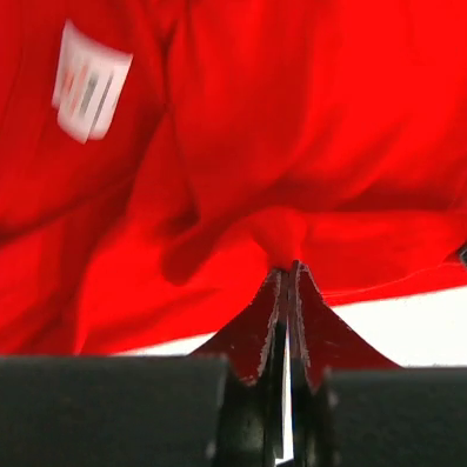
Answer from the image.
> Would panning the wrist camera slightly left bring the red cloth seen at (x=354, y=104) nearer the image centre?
no
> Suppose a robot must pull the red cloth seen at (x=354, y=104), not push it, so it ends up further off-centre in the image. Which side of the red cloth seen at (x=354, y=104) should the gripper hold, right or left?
right
